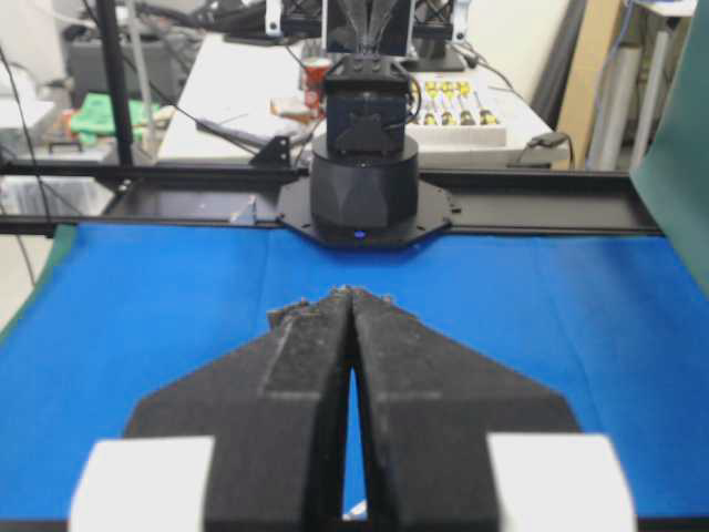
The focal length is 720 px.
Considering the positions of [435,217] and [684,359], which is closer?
[684,359]

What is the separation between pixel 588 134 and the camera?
2783mm

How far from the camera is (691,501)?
48.7 cm

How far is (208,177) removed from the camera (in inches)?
36.45

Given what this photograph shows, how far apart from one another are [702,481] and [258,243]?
475 mm

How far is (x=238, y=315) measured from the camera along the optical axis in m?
0.657

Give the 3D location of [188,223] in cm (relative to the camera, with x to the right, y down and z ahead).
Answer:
(-18.1, -6.0, 80.6)

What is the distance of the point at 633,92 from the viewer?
102.88 inches

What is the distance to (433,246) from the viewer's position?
77.7 cm

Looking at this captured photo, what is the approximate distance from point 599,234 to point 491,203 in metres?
0.136

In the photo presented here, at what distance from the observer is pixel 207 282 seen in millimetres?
705

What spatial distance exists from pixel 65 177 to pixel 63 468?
53.3cm

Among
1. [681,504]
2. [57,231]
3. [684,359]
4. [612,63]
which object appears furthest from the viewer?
[612,63]

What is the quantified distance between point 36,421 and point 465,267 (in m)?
0.425

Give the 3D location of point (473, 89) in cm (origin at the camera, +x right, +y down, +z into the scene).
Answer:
(23.5, -35.7, 137.1)

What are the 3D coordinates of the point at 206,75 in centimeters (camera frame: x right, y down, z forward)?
(-28.0, -39.2, 140.4)

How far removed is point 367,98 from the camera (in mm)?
717

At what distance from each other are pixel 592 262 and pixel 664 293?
80 millimetres

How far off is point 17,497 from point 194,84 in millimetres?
1013

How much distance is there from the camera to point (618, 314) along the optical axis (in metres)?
0.676

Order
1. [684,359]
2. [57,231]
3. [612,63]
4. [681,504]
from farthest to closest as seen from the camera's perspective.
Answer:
[612,63]
[57,231]
[684,359]
[681,504]

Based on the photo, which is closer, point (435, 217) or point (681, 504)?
point (681, 504)
